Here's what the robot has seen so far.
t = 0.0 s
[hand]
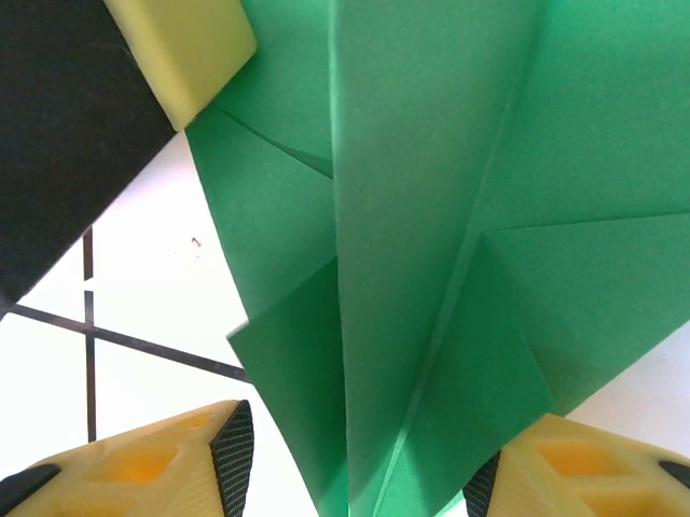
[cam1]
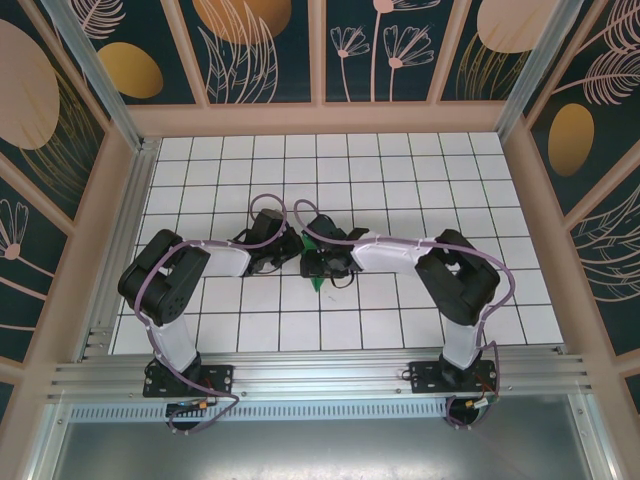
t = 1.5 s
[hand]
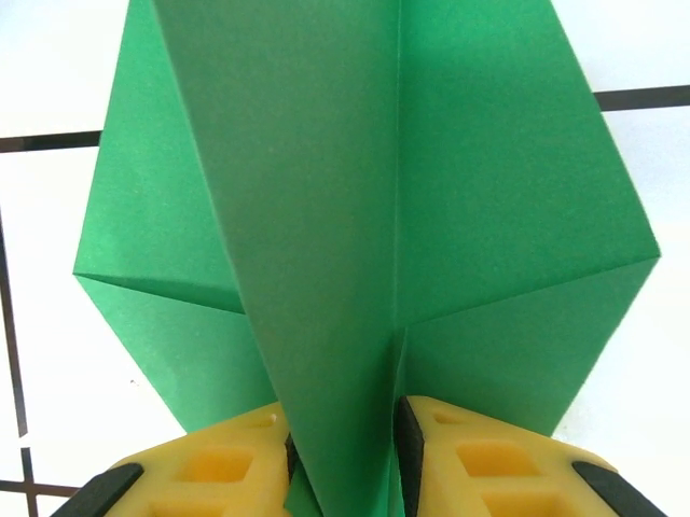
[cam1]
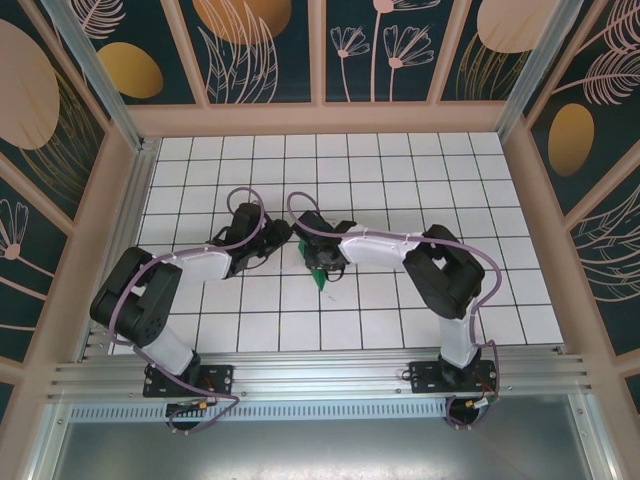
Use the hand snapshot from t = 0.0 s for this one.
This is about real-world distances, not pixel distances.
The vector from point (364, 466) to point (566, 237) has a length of 3 inches.
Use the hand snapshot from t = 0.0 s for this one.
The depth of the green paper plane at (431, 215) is 3 inches.
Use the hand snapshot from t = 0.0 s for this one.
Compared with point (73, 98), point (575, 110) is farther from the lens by 1 inch.
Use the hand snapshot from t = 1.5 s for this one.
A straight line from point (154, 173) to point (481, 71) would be 3 inches long.
